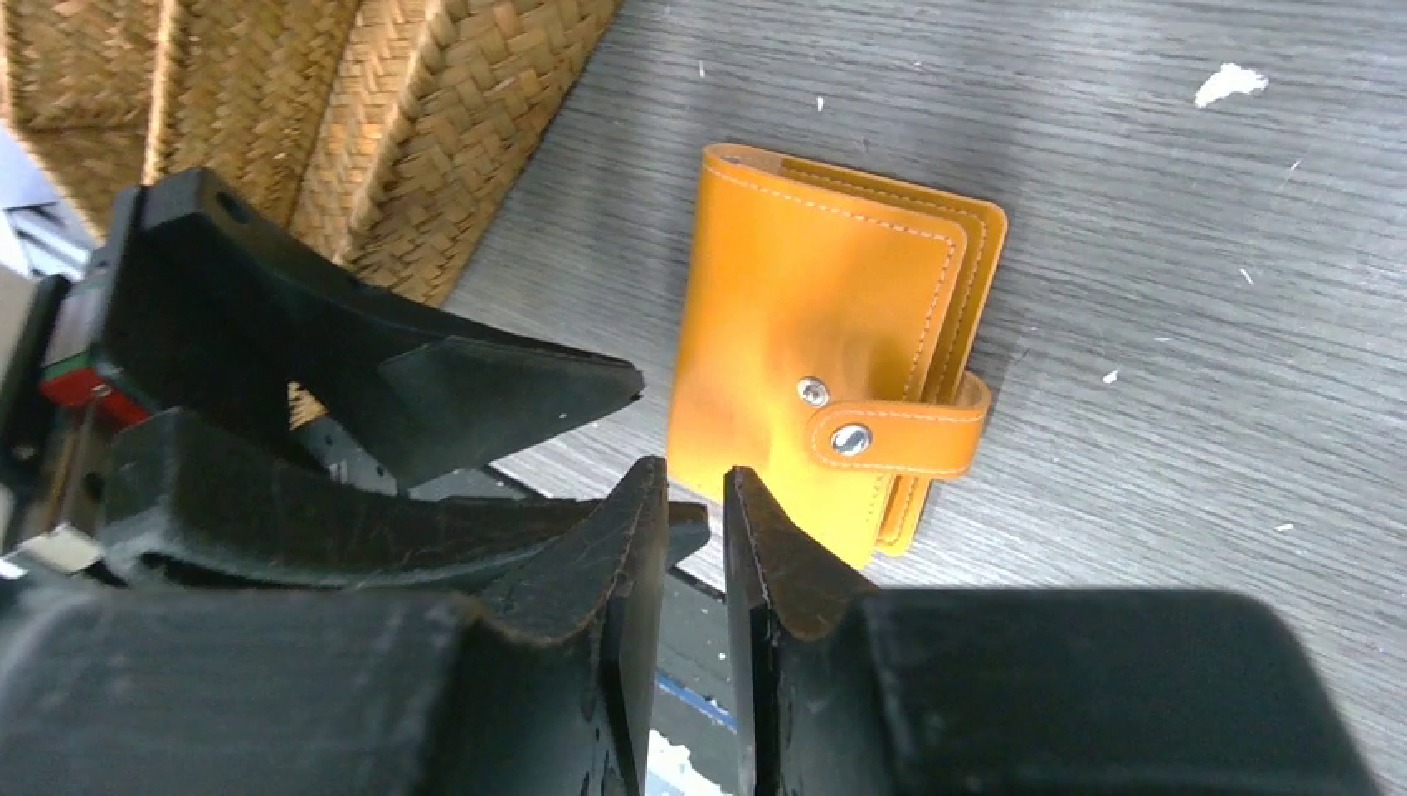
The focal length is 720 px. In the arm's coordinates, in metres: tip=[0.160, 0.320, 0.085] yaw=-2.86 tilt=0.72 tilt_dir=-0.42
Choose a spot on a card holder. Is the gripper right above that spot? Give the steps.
Card holder: pixel (828, 390)
Spot straight below the gripper: (804, 396)
Offset right in the image ≈ 0.007 m
Offset up in the image ≈ 0.003 m
Image right, in the arm's axes = (cos(yaw), sin(yaw)) = (cos(-2.86), sin(-2.86)) = (-0.961, -0.278)
Image up, in the arm's axes = (-sin(yaw), cos(yaw)) = (0.278, -0.961)
Move = offset right × image right + offset up × image up = 0.007 × (-0.961, -0.278) + 0.003 × (0.278, -0.961) = (-0.006, -0.005) m
Target = tip + move = (0.160, 0.320) + (-0.006, -0.005) = (0.154, 0.315) m
Distance to move = √((-0.006)² + (-0.005)²) = 0.008 m
Lined up (within 0.02 m)? 0.008 < 0.02, so yes
